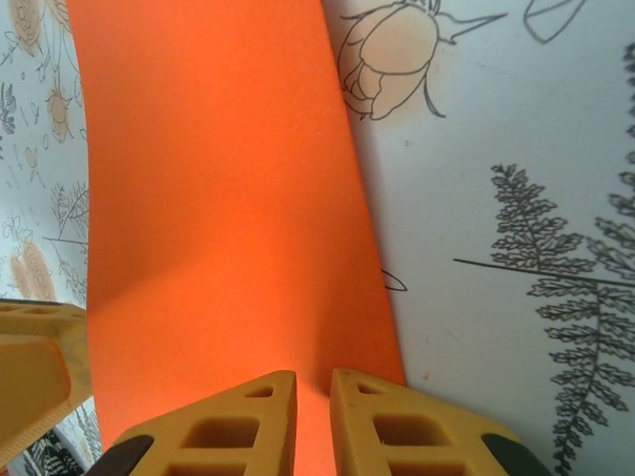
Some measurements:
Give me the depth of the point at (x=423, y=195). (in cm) 6.8
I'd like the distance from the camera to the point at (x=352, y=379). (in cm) 8.4
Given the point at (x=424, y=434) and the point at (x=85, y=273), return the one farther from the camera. point at (x=85, y=273)
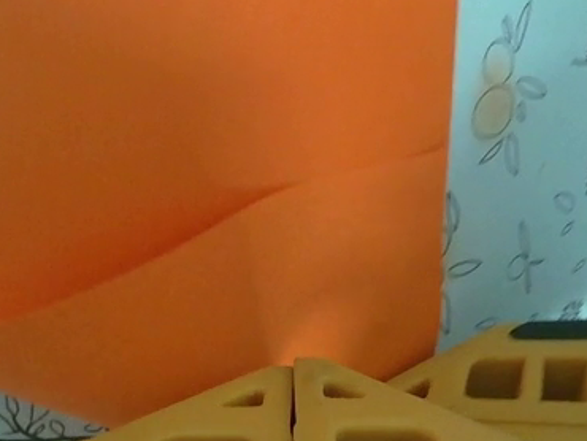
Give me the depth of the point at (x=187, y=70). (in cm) 8.3
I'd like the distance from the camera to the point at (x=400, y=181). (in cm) 11.3
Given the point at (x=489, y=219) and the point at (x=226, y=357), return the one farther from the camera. point at (x=489, y=219)
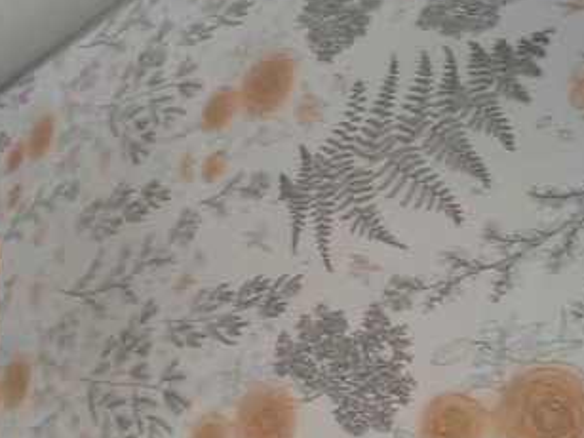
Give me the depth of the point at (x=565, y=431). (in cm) 26.8
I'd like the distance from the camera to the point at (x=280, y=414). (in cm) 36.4
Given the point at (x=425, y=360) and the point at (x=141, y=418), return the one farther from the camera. point at (x=141, y=418)
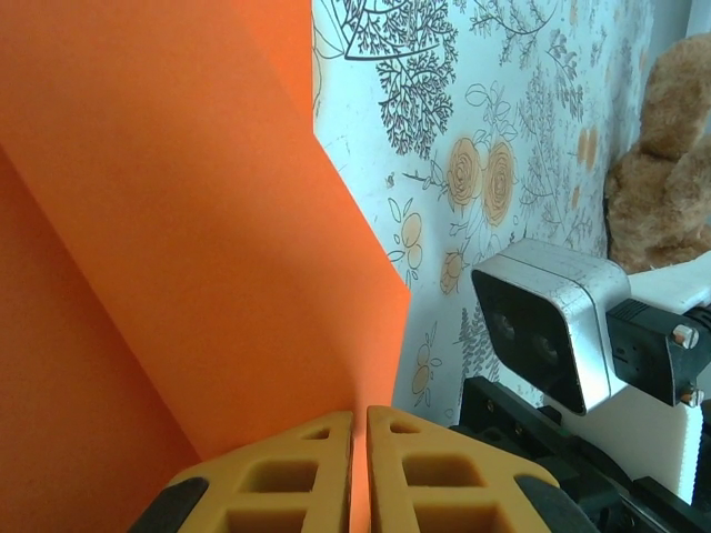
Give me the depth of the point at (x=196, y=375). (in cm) 8.1
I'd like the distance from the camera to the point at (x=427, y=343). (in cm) 17.0
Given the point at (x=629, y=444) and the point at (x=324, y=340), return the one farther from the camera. point at (x=629, y=444)
